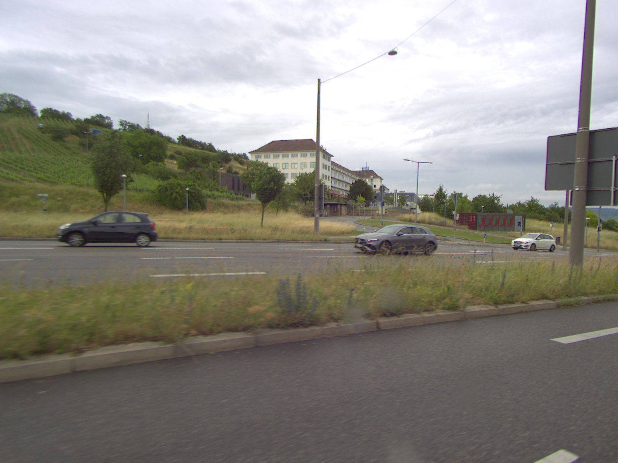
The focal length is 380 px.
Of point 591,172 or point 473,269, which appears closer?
point 473,269

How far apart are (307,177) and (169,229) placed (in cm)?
6305

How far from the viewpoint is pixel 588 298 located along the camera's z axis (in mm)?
8860

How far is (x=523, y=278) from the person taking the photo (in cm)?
833

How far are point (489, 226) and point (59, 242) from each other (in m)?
61.0

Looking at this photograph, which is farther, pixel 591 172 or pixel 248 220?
pixel 248 220

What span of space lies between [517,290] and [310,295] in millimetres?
4937

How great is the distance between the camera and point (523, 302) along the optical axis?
25.3 feet

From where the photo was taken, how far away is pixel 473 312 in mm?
6959

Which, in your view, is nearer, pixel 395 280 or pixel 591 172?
pixel 395 280

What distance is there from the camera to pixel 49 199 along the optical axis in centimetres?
4644

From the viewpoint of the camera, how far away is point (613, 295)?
942 cm

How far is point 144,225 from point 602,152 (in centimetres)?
1701

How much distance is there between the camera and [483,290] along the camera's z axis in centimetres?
770

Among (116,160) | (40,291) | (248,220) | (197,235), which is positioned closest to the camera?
(40,291)

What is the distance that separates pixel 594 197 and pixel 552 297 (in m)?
5.55

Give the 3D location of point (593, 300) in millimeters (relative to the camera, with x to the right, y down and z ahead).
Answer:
(6881, 1604, 8958)

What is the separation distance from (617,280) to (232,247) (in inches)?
540

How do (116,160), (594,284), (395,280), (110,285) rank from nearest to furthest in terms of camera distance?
(110,285), (395,280), (594,284), (116,160)

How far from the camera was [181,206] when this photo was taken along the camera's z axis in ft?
186

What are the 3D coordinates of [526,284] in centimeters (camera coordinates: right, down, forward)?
(488, 114, 836)

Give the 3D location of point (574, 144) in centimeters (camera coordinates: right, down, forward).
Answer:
(846, -265, 1186)

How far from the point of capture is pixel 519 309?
25.0ft
